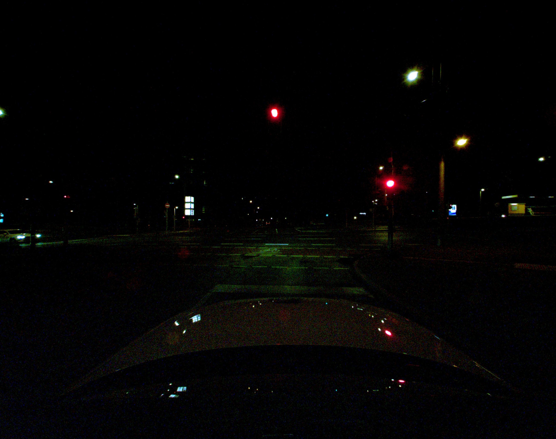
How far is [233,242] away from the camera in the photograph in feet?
47.9

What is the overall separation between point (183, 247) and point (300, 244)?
22.6 ft

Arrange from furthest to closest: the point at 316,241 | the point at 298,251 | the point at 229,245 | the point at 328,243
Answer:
the point at 316,241 → the point at 328,243 → the point at 229,245 → the point at 298,251

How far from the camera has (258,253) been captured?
9787 millimetres

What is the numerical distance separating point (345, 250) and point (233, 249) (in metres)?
5.84

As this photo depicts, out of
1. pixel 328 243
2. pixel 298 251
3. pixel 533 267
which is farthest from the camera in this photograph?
pixel 328 243

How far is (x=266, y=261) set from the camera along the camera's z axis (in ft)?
25.9

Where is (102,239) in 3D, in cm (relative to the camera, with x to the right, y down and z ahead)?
(-1891, 225, 2190)

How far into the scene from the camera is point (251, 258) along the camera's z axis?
854 centimetres

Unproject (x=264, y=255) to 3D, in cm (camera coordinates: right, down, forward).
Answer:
(-77, 162, 925)

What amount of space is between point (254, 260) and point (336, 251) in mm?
4455

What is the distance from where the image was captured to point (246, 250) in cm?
1076

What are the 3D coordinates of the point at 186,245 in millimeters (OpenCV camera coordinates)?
(-6149, 1711, 13474)

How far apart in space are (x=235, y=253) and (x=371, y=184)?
46.3 m

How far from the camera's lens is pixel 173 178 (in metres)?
60.2

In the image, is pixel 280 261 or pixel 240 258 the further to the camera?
pixel 240 258

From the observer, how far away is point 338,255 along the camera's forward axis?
30.1ft

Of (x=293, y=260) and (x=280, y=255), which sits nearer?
(x=293, y=260)

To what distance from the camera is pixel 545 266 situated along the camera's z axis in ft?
18.7

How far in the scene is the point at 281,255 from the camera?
29.9 feet

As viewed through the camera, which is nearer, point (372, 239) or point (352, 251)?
point (352, 251)

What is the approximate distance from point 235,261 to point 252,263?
0.81 m

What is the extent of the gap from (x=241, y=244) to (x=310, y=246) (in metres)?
4.51
